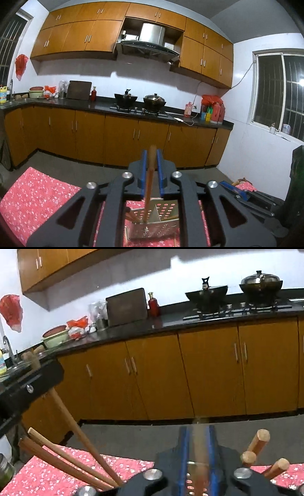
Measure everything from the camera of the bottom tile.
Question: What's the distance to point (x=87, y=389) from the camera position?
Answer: 181.4cm

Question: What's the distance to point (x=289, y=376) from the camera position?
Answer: 117.0cm

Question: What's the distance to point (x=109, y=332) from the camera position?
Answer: 182.4cm

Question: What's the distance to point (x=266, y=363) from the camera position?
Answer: 119.7cm

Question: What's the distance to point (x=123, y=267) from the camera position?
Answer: 186.8cm

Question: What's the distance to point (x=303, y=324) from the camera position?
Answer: 101.4cm

